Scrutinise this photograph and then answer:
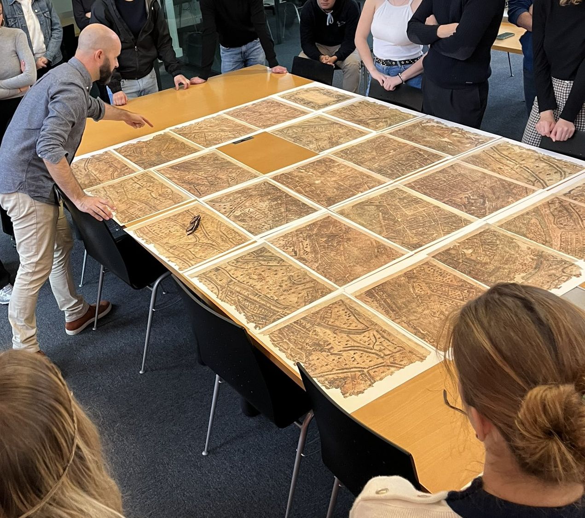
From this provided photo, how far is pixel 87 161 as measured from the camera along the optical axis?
2.78 m

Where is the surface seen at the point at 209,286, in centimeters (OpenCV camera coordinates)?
(-27, 9, 187)

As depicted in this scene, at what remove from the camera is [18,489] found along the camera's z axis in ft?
2.64

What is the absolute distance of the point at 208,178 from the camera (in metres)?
2.56

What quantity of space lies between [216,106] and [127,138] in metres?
0.62

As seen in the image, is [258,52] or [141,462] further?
[258,52]

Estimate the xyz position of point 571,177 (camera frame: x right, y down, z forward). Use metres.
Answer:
(1.13, -0.33, 2.34)

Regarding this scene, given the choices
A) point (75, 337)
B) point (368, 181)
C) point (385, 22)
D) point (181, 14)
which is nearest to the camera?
point (368, 181)

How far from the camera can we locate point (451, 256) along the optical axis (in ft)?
6.29

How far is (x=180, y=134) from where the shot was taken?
305 centimetres

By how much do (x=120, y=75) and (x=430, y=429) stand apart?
324 cm

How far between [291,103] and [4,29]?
6.25ft

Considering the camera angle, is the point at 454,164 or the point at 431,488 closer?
the point at 431,488

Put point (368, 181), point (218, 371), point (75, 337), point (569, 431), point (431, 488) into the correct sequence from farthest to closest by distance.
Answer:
point (75, 337)
point (368, 181)
point (218, 371)
point (431, 488)
point (569, 431)

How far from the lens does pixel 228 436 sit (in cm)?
229

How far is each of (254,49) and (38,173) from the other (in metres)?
2.35

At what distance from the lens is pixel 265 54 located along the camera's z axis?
4.08m

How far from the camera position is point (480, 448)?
130 centimetres

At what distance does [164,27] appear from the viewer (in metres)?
3.79

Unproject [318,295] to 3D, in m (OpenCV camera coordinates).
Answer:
(0.08, 0.11, 1.79)

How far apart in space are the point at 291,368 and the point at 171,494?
0.90 meters

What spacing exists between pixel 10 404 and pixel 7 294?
8.65ft

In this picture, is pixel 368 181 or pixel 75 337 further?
pixel 75 337
